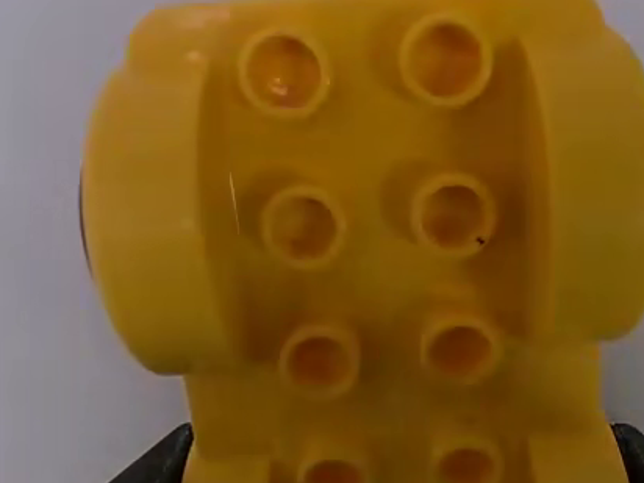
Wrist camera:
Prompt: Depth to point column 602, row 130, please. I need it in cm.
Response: 6.0 centimeters

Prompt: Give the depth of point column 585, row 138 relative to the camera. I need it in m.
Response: 0.060 meters

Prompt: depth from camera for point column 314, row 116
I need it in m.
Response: 0.069 meters

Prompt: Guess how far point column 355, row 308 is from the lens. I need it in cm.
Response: 7.3 centimeters

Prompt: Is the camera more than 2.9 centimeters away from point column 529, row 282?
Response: Yes

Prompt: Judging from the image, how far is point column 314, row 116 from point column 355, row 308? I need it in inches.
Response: 0.9 inches

